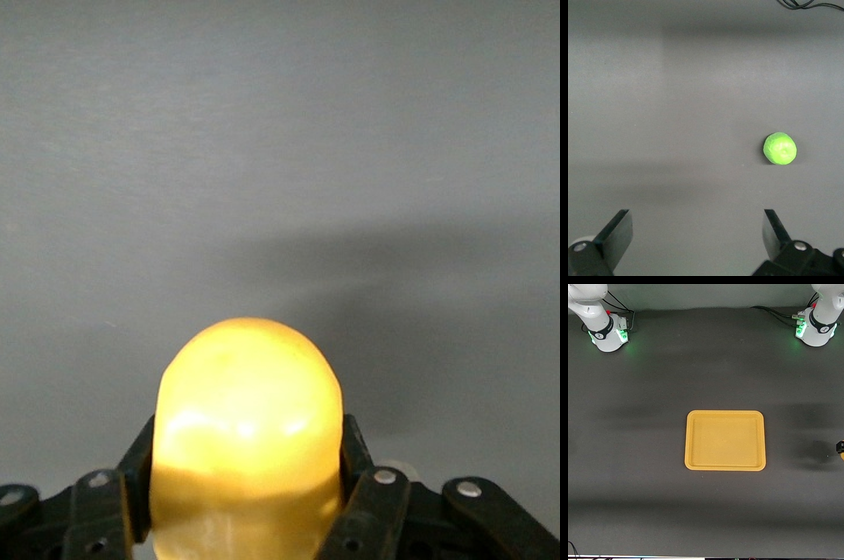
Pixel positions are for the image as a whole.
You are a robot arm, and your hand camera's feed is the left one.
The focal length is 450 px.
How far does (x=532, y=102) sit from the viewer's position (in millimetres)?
240

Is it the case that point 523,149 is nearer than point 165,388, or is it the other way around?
point 165,388

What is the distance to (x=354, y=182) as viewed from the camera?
24.8cm

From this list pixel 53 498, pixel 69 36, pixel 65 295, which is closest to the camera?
pixel 53 498

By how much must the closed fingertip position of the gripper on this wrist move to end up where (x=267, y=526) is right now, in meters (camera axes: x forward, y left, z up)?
(-0.048, -0.006, 0.000)

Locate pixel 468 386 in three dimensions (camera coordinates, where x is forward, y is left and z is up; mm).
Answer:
(272, -114, -65)

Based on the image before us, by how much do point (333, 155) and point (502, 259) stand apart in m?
0.114

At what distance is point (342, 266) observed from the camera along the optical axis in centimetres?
25.7

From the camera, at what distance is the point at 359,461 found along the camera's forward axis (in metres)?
0.126

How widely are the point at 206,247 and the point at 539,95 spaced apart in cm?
19.7

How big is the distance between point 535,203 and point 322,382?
19.2 cm

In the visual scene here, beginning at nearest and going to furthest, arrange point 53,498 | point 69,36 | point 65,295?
point 53,498 < point 69,36 < point 65,295

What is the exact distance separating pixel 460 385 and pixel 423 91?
171 mm

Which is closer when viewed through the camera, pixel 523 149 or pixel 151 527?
pixel 151 527

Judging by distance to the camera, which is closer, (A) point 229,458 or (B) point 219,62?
(A) point 229,458

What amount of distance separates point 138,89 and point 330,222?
0.124m

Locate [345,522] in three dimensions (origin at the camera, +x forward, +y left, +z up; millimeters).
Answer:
(90, -13, -49)

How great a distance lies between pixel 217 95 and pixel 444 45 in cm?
12.1

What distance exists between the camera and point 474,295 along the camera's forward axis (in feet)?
0.856

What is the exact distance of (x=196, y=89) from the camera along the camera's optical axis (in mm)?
238

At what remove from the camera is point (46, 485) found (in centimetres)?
28.2

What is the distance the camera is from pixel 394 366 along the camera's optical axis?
10.60 inches

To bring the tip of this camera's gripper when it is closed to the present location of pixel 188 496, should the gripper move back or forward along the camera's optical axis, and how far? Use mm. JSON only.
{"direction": "back", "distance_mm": 45}

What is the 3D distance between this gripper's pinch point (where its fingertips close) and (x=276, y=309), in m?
0.109

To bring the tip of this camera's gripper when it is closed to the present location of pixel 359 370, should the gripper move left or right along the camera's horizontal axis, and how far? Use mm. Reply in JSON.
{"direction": "right", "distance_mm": 57}

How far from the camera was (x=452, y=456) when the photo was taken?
281 millimetres

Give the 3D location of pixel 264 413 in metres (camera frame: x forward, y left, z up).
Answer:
(0.119, 0.004, -0.035)
